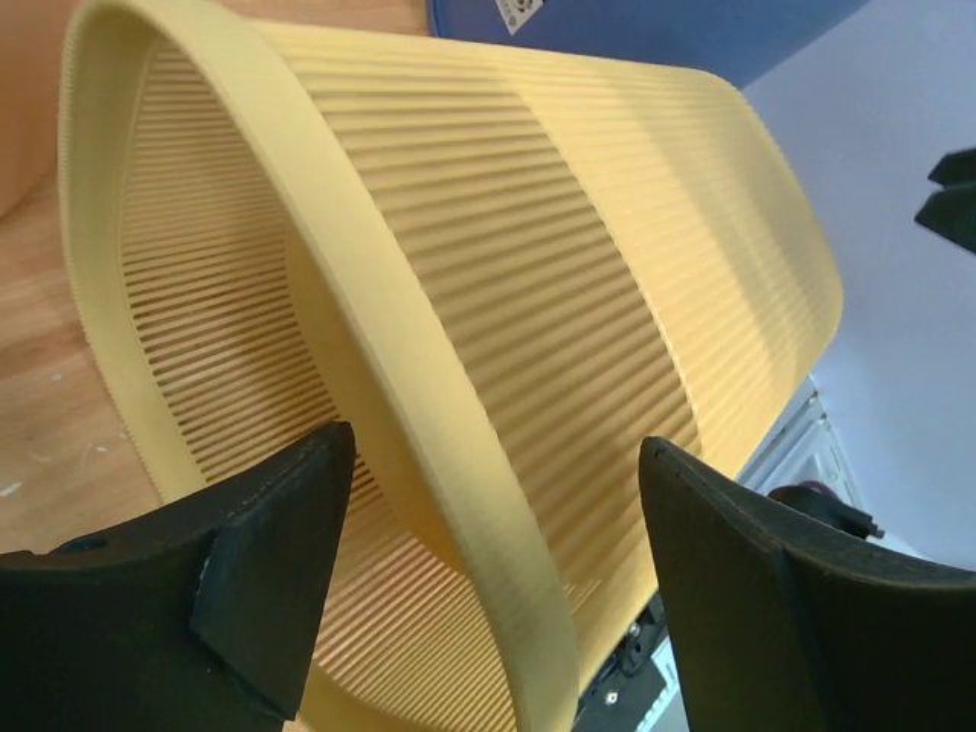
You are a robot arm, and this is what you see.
Q1. How far left or right should I steer the arm to line up with the blue container at <734, 38>?
A1. right by 0.137 m

Q2. Are my fingertips within 0.03 m of the large container at <520, 263>? Yes or no?
A2. no

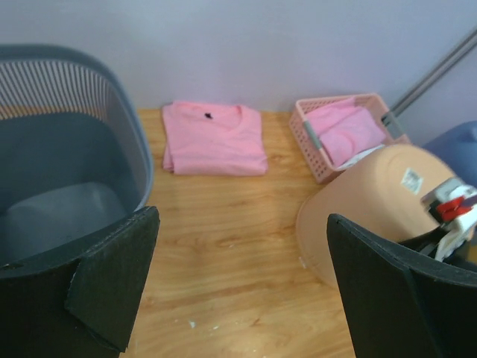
Q3. How far left or right should I steer the arm to line up with the white label at <411, 180>?
A3. right by 0.269 m

Q4. Are my fingertips within 0.7 m of the large container at <77, 159>? Yes or no?
A4. yes

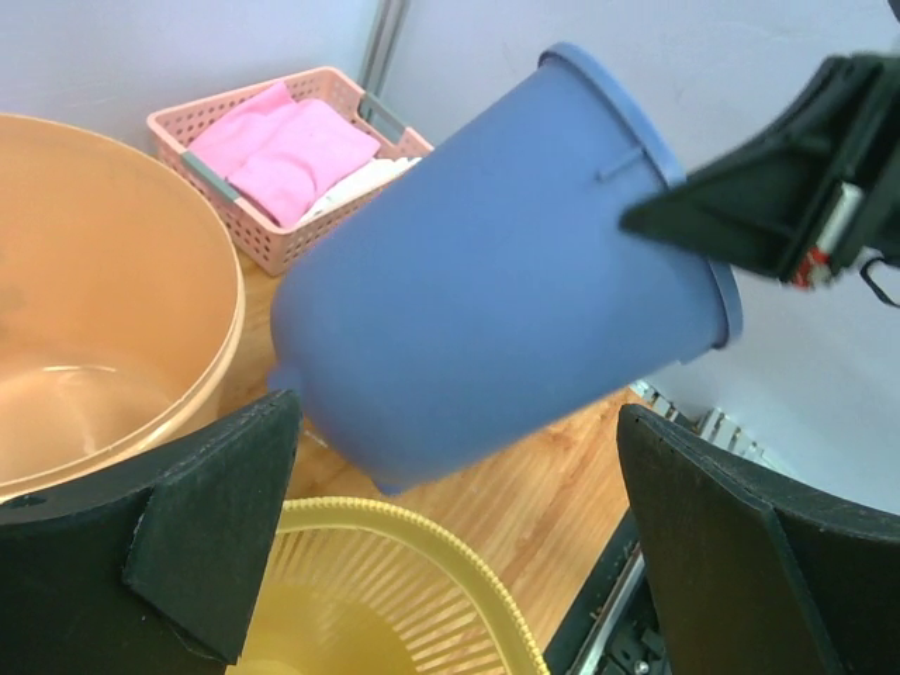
Q5. How far left or right should I steer the arm to line up with the large blue plastic container at <483, 303>?
A5. right by 0.011 m

